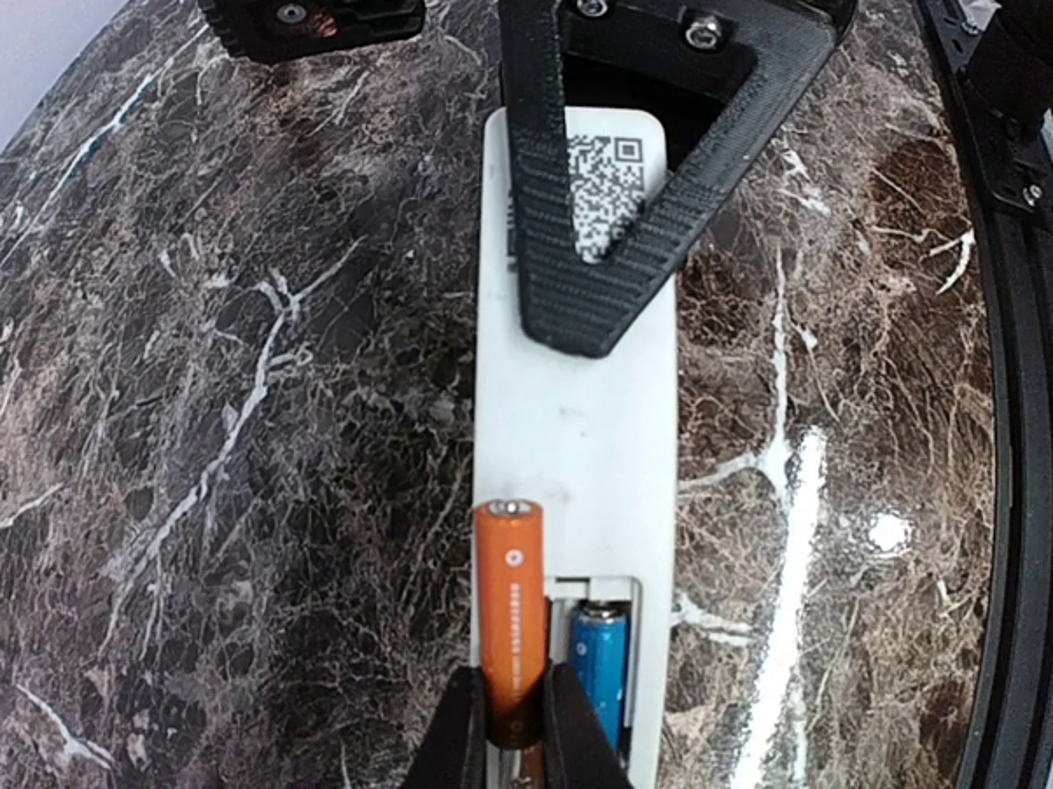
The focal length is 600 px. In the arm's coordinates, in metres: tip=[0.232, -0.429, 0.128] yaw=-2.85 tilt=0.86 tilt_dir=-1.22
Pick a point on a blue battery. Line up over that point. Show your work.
Blue battery: at (599, 630)
Where the gripper would land: (515, 689)
Error right in the image: about 0.016 m
Error up in the image: about 0.010 m
Image right, in the arm's axes = (cos(yaw), sin(yaw)) = (cos(-2.85), sin(-2.85)) = (-0.958, -0.287)
Image up, in the arm's axes = (-sin(yaw), cos(yaw)) = (0.287, -0.958)
Move = error right * image right + error up * image up = 0.016 * (-0.958, -0.287) + 0.010 * (0.287, -0.958) = (-0.012, -0.014) m
Goal = tip + move = (0.232, -0.429) + (-0.012, -0.014) = (0.220, -0.443) m
Length of the move = sqrt((-0.012)^2 + (-0.014)^2) = 0.018 m
Lined up before the move (within 0.02 m)? 0.018 < 0.02, so yes
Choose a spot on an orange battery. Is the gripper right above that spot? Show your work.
Orange battery: at (509, 525)
Where the gripper would land: (515, 689)
Error right in the image: about 0.001 m
Error up in the image: about 0.026 m
Image right, in the arm's axes = (cos(yaw), sin(yaw)) = (cos(-2.85), sin(-2.85)) = (-0.958, -0.287)
Image up, in the arm's axes = (-sin(yaw), cos(yaw)) = (0.287, -0.958)
Move = error right * image right + error up * image up = 0.001 * (-0.958, -0.287) + 0.026 * (0.287, -0.958) = (0.007, -0.025) m
Goal = tip + move = (0.232, -0.429) + (0.007, -0.025) = (0.239, -0.454) m
Length of the move = sqrt(0.007^2 + (-0.025)^2) = 0.026 m
Lined up (within 0.02 m)? 0.026 >= 0.02, so no
